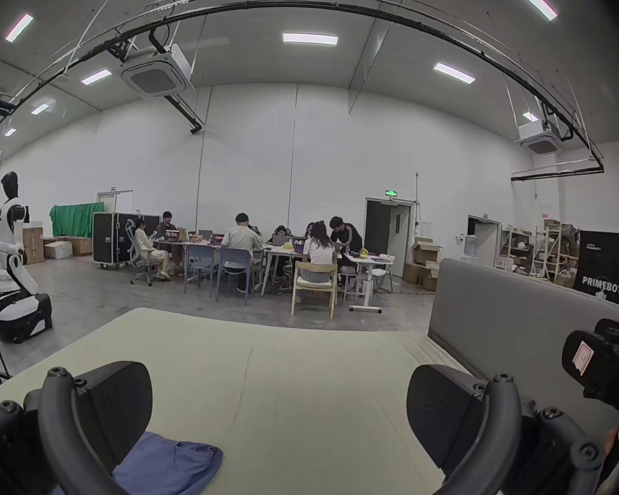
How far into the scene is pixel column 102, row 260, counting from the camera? 359 centimeters
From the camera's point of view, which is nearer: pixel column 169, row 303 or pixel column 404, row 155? pixel column 169, row 303
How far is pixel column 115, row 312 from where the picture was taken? 196 centimeters
